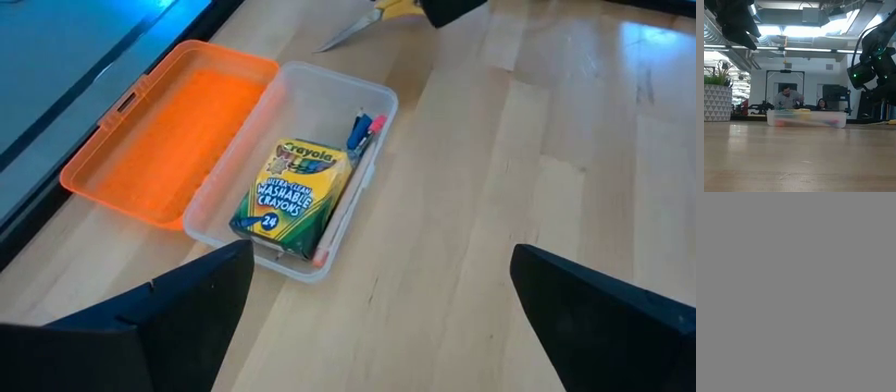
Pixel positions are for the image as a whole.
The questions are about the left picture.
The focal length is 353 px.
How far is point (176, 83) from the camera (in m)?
0.420
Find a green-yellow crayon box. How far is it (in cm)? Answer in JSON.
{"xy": [295, 189], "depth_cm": 30.5}
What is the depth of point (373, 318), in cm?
29.3
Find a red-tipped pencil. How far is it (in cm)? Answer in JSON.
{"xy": [338, 222], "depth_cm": 31.0}
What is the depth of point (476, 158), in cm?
36.9
